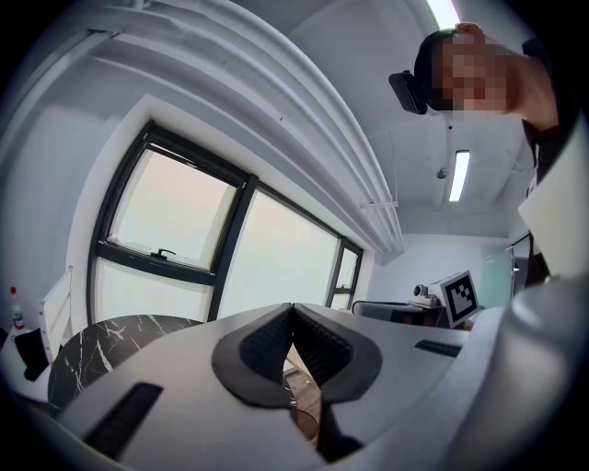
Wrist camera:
The spot at pixel x=393, y=313 is at a depth of 0.16 m.
The spot at pixel x=193, y=122 is at a depth of 0.59 m.
The spot at pixel x=317, y=212 is at a depth of 1.53 m.
The spot at pixel x=389, y=136 is at a depth of 1.47 m.
The spot at pixel x=383, y=137 is at a depth of 1.53 m.
The spot at pixel x=350, y=253 is at a depth of 2.41 m.
The depth at the spot at pixel x=328, y=243 is 1.97 m.
distance from the spot at pixel x=383, y=137 to the spot at pixel x=328, y=243 is roughly 1.76 m
